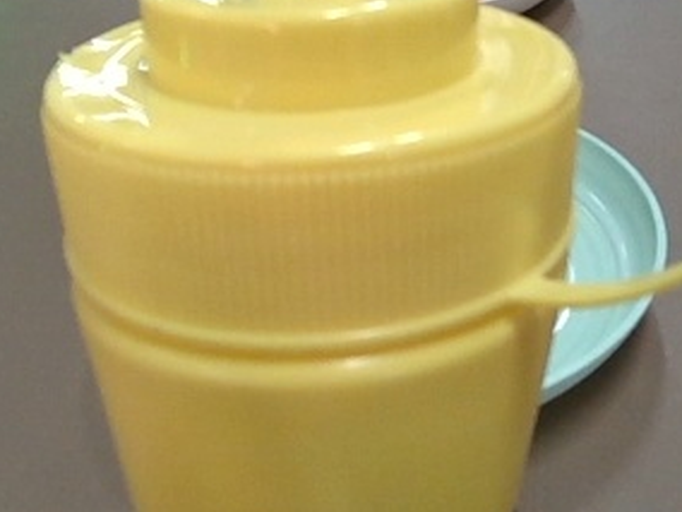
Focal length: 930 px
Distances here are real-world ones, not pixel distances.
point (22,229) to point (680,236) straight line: 27.2 cm
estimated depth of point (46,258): 38.7 cm
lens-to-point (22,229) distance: 40.6 cm
